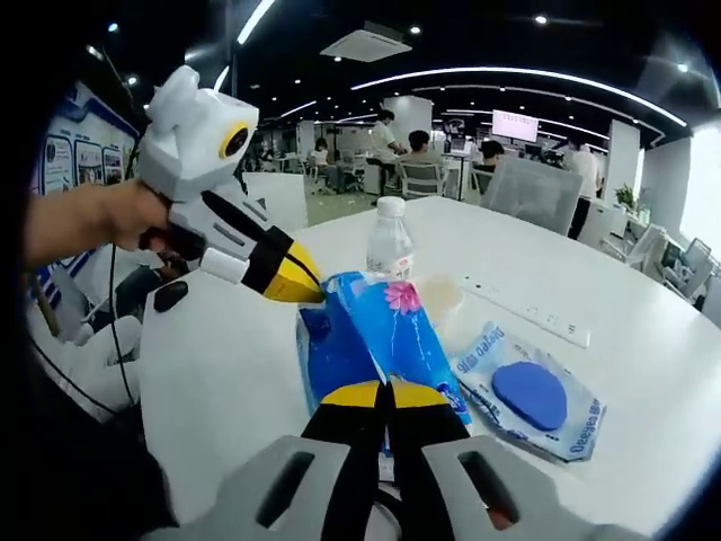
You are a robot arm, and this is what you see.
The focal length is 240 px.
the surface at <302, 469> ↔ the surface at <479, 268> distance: 505 mm
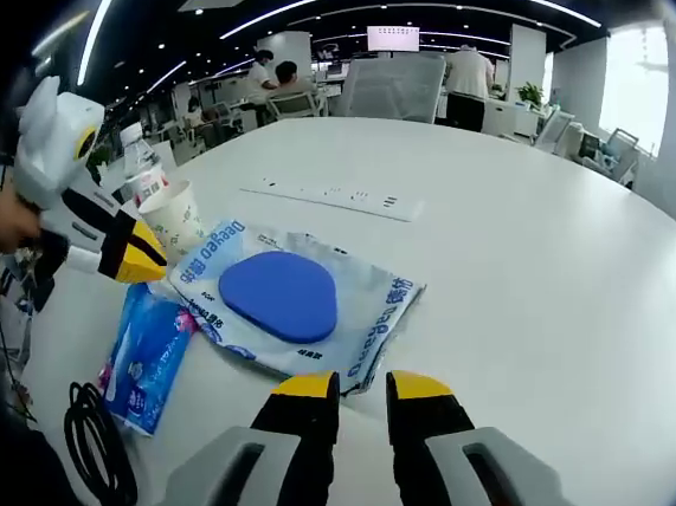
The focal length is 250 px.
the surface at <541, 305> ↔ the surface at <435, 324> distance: 111 mm
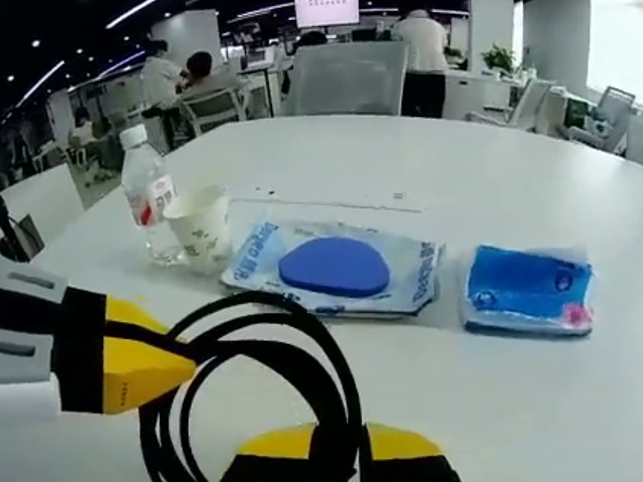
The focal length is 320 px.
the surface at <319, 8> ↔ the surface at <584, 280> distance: 3219 mm
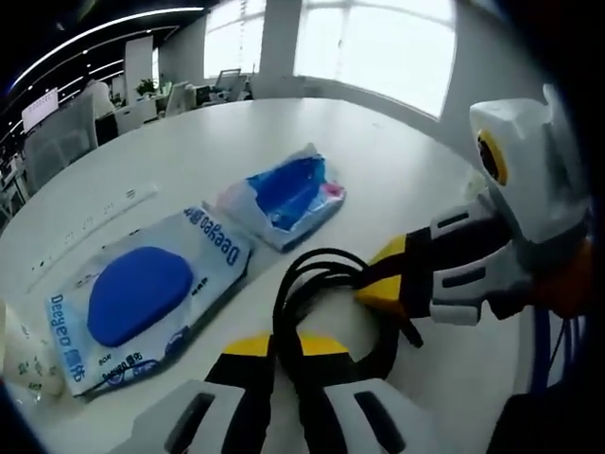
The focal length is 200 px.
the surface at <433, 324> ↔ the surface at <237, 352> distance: 159 mm
